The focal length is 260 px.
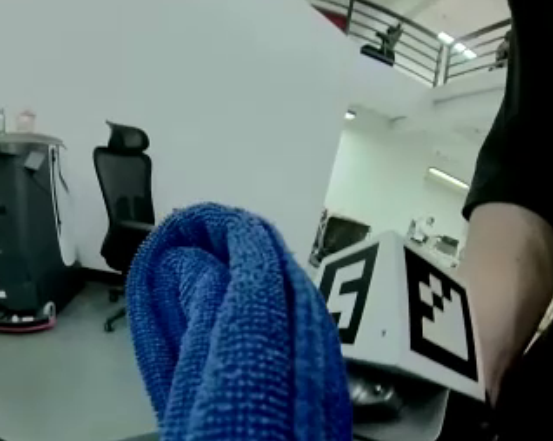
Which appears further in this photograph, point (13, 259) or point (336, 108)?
point (336, 108)

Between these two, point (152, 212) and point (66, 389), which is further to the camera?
point (152, 212)

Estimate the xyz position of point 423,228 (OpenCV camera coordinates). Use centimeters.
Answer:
(332.9, 4.3, 583.1)

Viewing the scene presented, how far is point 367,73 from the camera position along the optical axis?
3456 mm

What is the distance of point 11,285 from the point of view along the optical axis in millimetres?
925

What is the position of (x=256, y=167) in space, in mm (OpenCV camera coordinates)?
(-131, -364, 1844)

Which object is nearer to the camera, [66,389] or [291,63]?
[66,389]

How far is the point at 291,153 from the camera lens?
1.878 meters

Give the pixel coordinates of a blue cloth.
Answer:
(246,440)

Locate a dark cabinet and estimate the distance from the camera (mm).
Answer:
(11, 238), 921 mm

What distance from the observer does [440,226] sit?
590.3 centimetres

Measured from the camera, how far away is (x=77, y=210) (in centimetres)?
157.9

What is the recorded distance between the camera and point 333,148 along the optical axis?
6.325 feet

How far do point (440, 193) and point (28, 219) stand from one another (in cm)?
682.7

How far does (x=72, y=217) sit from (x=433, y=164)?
6185 mm

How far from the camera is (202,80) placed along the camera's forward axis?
1.670 m

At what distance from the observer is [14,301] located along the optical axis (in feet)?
3.068

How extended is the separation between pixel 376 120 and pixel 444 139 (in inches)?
50.69

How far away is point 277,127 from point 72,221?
4.915ft
